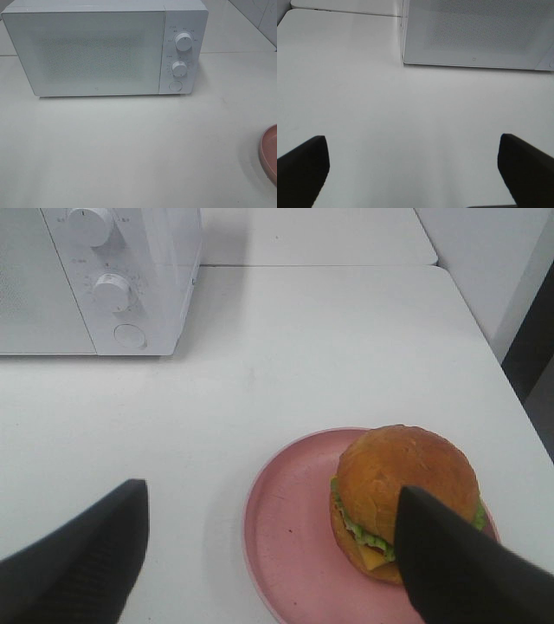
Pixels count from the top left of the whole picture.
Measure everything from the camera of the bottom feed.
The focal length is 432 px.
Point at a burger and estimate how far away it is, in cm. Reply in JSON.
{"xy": [400, 469], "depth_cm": 30.1}
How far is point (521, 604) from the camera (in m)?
0.069
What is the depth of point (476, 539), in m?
0.092
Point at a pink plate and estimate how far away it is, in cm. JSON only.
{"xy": [286, 542], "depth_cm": 36.9}
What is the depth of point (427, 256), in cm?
70.3
